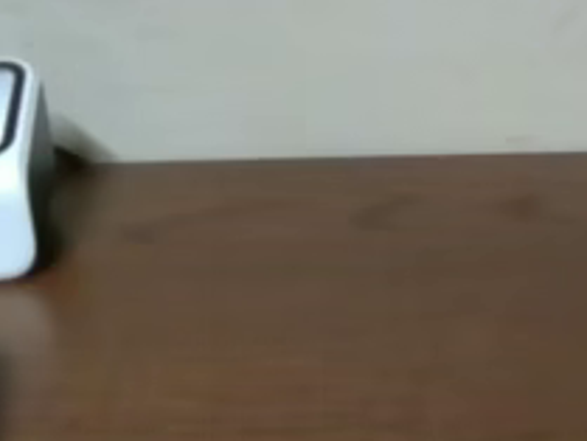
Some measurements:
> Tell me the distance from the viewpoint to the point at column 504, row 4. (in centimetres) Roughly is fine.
56
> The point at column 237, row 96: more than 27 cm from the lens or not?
yes
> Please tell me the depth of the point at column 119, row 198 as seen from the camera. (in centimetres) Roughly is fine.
58
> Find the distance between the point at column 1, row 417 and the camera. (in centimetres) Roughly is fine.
39
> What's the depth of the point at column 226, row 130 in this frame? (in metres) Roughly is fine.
0.61
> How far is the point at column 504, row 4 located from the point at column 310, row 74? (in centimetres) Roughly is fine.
13
